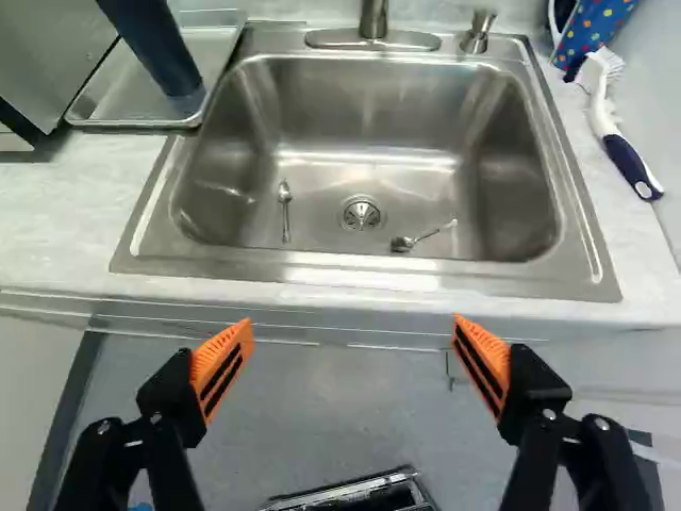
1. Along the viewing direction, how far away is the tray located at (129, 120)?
Around 0.399 m
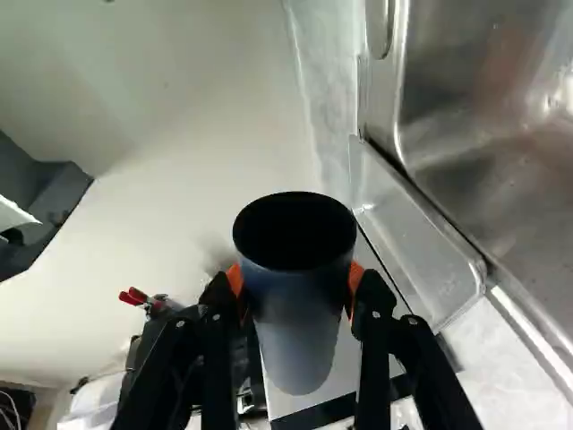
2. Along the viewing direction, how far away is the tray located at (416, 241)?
Around 0.348 m
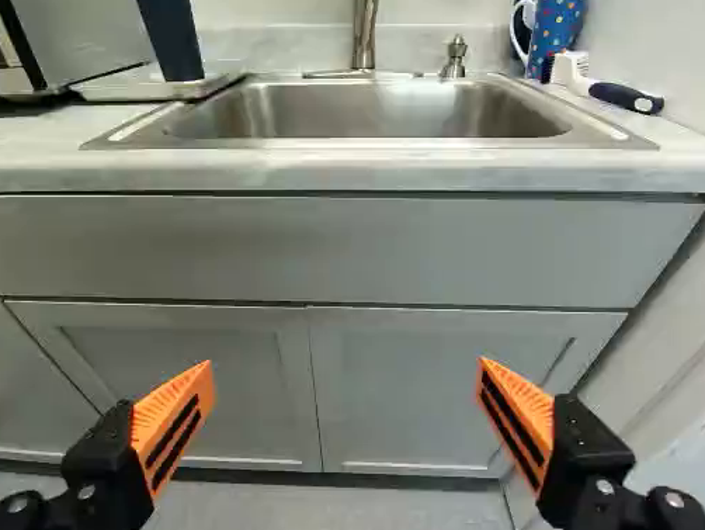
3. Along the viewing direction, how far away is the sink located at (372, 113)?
Around 0.777 m
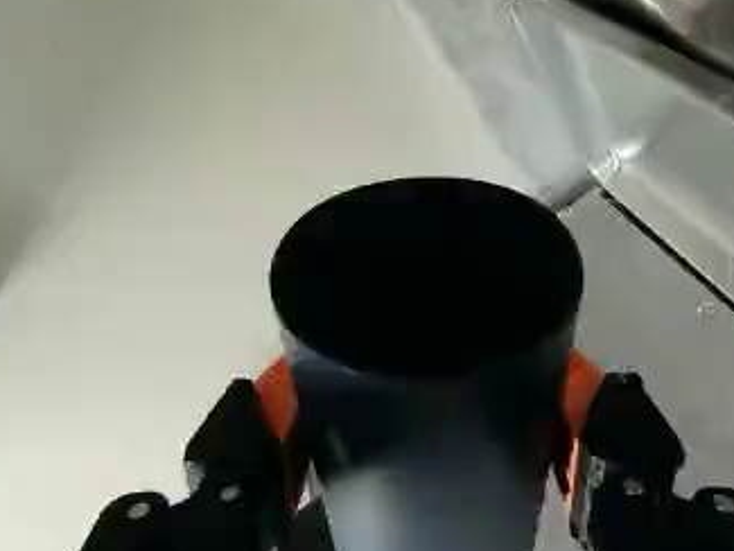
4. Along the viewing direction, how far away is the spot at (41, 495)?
Around 0.678 m
